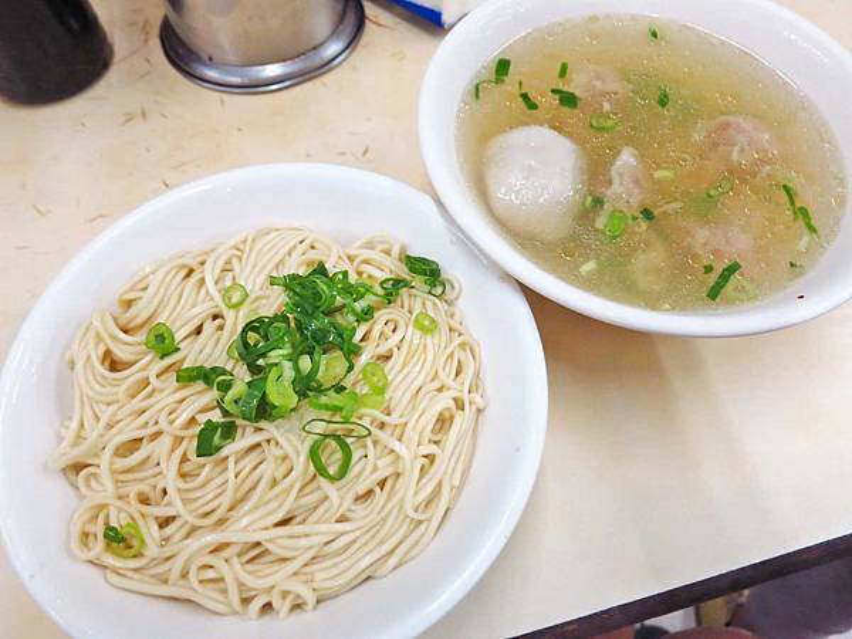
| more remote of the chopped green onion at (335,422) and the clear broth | clear broth |
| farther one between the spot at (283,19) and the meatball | spot at (283,19) |
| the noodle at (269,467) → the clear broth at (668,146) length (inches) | 7.6 |
